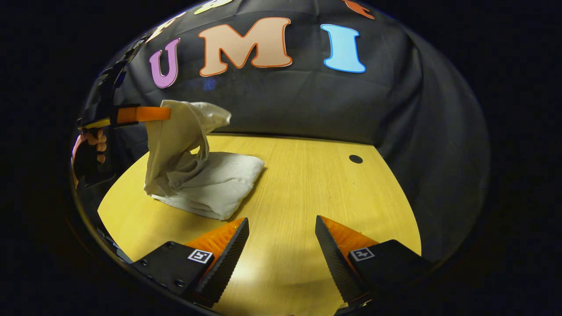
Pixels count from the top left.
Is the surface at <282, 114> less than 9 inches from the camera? No.
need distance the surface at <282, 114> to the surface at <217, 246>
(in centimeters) 54.2
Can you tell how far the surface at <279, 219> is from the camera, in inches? 11.3
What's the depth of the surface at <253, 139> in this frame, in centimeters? 61.1
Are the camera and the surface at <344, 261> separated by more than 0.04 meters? Yes.
